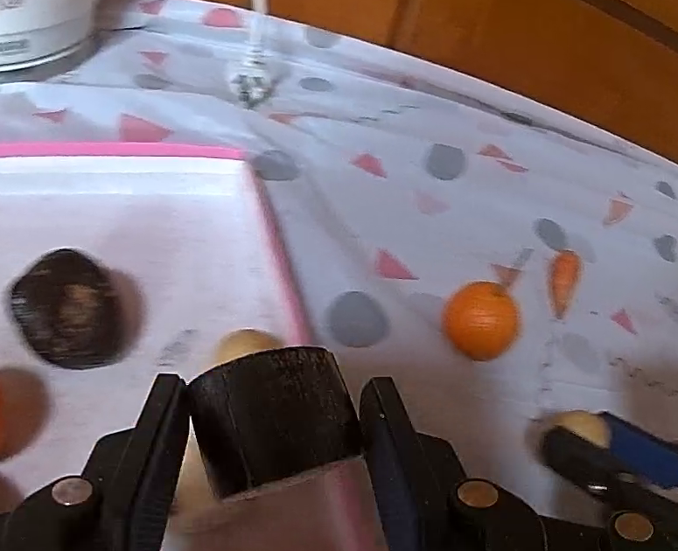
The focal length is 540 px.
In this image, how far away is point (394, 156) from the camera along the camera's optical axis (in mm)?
385

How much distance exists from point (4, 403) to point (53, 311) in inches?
1.68

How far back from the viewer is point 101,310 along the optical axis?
0.195 metres

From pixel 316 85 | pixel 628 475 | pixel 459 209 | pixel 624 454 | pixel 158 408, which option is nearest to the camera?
pixel 158 408

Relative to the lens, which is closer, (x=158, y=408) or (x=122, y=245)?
(x=158, y=408)

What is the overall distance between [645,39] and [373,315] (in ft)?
1.533

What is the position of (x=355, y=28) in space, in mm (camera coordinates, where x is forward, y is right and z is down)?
(486, 21, -240)

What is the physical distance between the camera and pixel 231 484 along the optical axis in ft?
0.333

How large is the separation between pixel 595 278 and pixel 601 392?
0.114 m

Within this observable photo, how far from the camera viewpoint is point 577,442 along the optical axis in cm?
19.7

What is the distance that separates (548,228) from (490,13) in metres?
0.230

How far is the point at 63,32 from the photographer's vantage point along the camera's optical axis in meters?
0.344

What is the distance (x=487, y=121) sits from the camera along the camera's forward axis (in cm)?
48.3

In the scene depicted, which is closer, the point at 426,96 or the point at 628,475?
the point at 628,475

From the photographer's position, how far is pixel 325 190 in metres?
0.335

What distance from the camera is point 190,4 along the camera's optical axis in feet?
1.402

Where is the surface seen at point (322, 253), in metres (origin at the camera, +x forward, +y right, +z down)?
(0.278, -0.009, -0.011)

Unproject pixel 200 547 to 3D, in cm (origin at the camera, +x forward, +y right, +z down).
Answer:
(16.3, -4.5, 9.4)

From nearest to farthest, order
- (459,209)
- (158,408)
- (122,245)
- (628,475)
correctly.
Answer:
(158,408), (628,475), (122,245), (459,209)

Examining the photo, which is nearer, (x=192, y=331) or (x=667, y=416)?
(x=192, y=331)

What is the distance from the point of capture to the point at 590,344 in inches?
12.56

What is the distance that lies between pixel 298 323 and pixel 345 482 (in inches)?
2.71

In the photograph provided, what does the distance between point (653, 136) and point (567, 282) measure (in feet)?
1.136
